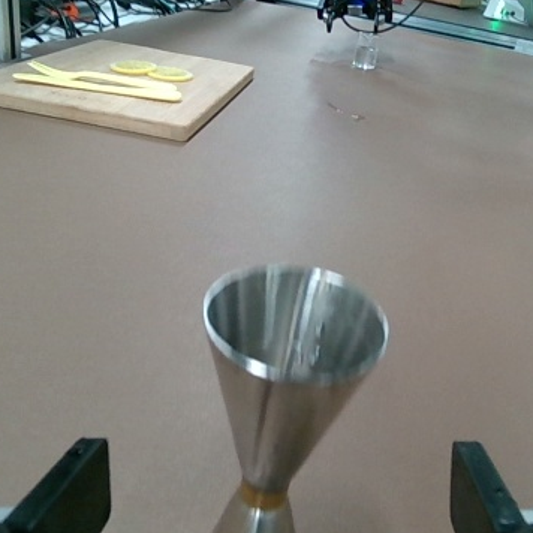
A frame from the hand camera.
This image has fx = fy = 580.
<question>You're looking through the wrist camera. How would you move to aim straight at the jigger, in cm?</question>
<answer>right 0; up 3</answer>
